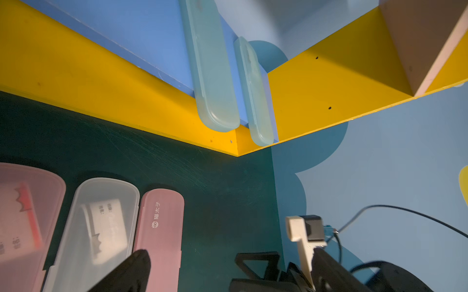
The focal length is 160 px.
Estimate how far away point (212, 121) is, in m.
0.207
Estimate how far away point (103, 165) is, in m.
0.240
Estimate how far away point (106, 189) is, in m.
0.224
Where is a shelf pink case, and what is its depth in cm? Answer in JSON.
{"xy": [161, 206], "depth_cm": 27.9}
